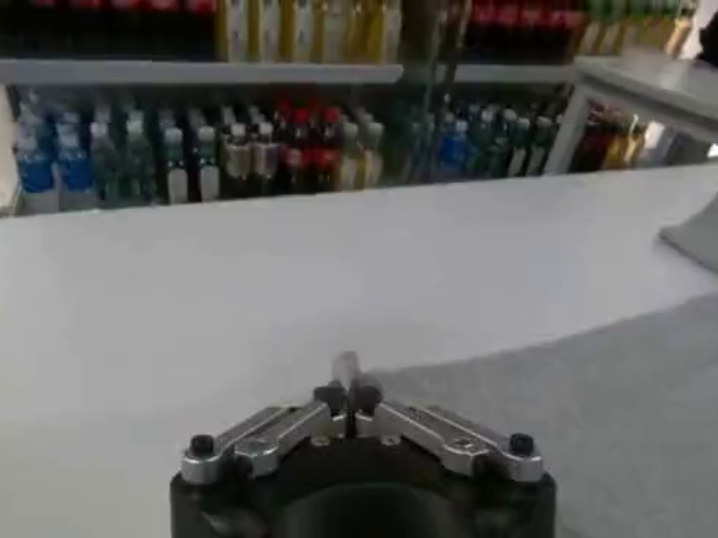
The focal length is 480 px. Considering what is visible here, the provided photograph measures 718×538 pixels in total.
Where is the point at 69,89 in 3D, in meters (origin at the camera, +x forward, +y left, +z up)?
(1.082, 0.683, 0.423)

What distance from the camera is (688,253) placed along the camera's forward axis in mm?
424

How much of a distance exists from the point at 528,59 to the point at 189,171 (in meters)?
0.940

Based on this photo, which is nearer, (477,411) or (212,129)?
(477,411)

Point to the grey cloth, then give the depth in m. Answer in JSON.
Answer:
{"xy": [610, 410], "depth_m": 0.264}

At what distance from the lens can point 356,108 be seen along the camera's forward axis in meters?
1.337

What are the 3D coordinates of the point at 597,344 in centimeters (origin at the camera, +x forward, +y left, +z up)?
(30.8, -14.6, -4.6)

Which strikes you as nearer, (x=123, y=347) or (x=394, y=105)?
(x=123, y=347)

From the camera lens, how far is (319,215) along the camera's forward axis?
1.290 ft

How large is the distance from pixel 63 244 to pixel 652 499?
0.362 m

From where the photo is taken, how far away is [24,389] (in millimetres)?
215

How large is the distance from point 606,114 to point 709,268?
1.386m

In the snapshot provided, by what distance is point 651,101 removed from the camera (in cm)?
106.7

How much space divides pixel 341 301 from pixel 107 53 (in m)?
0.885

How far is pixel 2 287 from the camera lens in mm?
269

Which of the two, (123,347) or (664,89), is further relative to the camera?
(664,89)

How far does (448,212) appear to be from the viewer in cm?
42.9

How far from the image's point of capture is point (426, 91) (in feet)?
3.769
